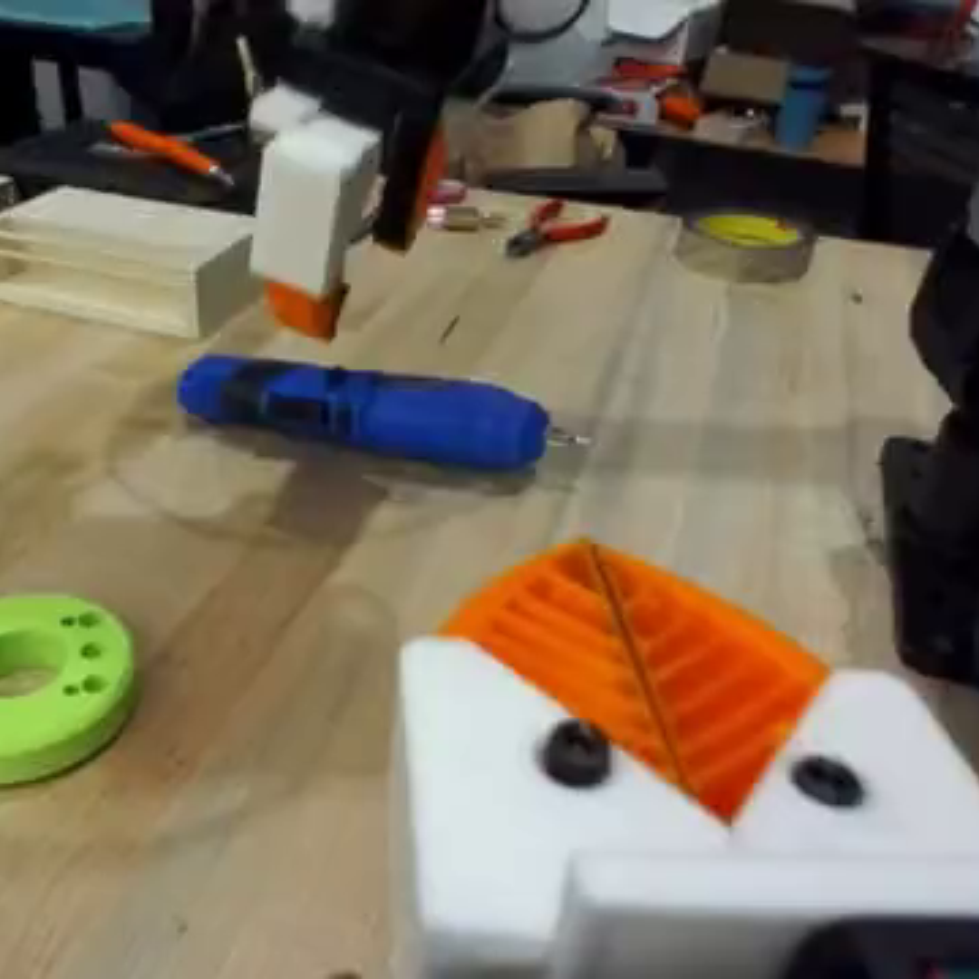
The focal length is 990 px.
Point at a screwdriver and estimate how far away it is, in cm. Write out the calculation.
Location: (368, 409)
Edge pixels: (176, 392), (547, 433)
Apparent size = √((547 - 176)² + (433 - 392)²) = 373 px
Physical size ≈ 20.6 cm
Depth = focal length · physical size / apparent size = 990 · 20.6 / 373 = 54.7 cm
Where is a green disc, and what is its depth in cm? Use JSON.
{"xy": [14, 683], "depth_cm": 38.9}
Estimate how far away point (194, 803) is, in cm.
34.7
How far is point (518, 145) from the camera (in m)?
1.625
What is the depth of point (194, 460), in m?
0.539
